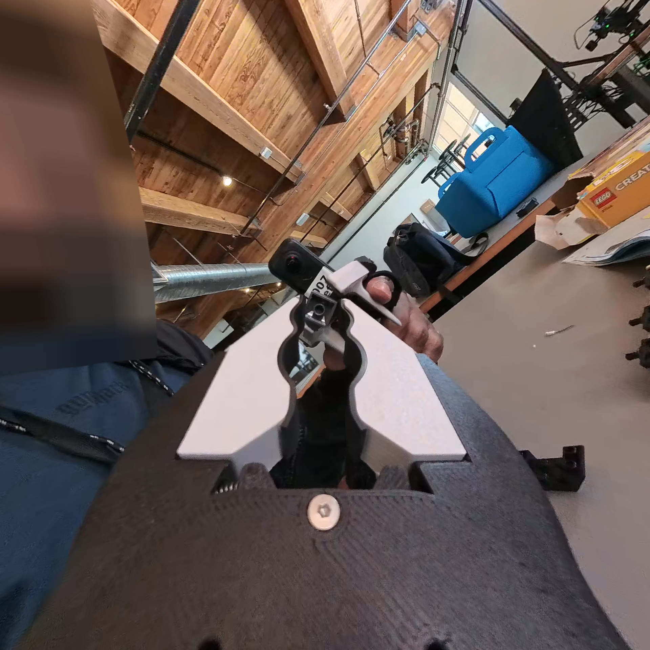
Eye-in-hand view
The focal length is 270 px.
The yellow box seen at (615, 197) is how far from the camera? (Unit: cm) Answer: 27.9
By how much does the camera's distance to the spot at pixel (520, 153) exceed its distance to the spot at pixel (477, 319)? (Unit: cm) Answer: 73.3
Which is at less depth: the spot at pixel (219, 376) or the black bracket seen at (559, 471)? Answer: spot at pixel (219, 376)
